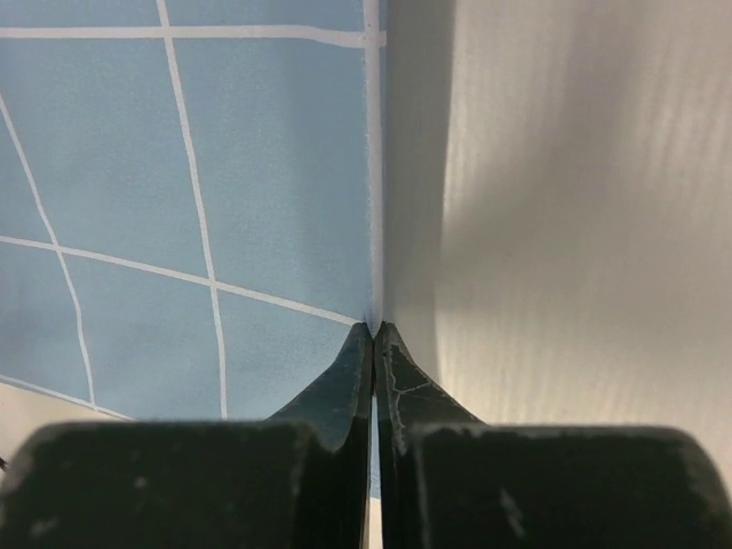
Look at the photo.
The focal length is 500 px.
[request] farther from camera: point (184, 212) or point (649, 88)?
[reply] Point (184, 212).
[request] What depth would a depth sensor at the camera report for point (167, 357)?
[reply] 21.8 cm.
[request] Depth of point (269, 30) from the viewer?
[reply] 13.1 cm.
